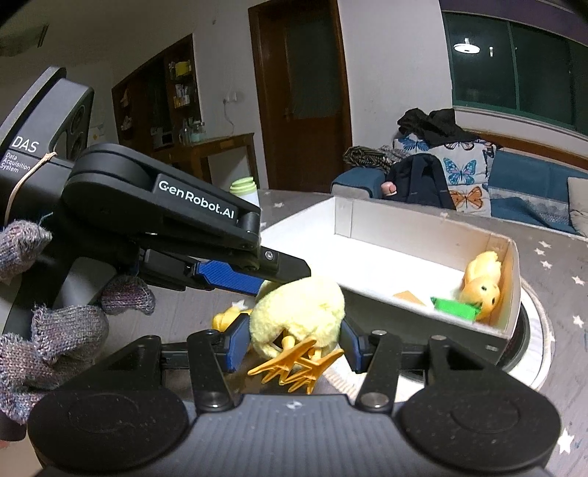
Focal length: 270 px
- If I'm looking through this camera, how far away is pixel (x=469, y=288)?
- Approximately 24.0 centimetres.
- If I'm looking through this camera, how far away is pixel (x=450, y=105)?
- Approximately 147.0 centimetres.
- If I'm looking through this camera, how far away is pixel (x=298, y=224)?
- Approximately 37.5 centimetres.
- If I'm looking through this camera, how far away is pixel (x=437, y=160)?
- Approximately 118.5 centimetres.
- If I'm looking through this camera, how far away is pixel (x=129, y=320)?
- Approximately 31.0 centimetres.
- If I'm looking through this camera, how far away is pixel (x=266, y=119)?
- Approximately 226.6 centimetres.
